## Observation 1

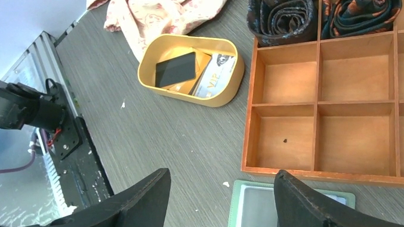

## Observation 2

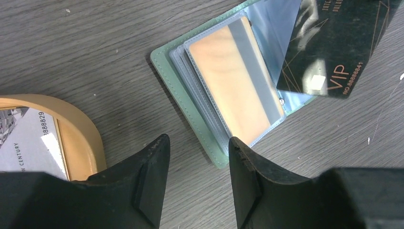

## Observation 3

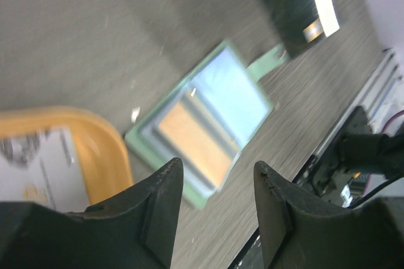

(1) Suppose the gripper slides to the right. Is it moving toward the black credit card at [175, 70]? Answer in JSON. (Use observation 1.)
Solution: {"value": false}
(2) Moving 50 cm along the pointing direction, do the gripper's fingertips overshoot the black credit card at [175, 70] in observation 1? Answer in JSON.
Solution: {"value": true}
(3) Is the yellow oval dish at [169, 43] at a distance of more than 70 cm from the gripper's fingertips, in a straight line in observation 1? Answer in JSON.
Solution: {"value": false}
